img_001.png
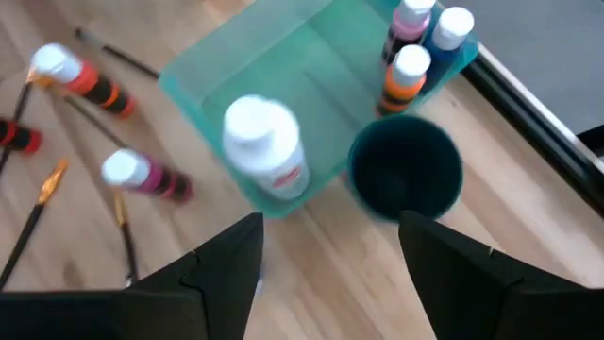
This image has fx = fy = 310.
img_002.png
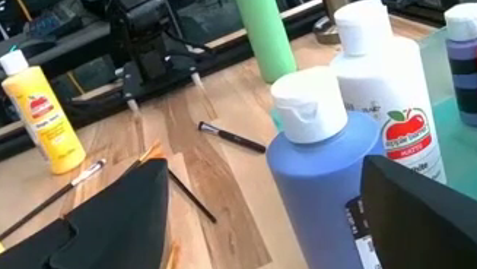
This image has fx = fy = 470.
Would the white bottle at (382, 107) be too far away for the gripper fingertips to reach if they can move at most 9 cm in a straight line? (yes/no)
yes

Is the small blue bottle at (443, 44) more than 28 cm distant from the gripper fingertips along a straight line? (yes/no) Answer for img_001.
no

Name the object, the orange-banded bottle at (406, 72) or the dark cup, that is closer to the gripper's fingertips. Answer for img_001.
the orange-banded bottle

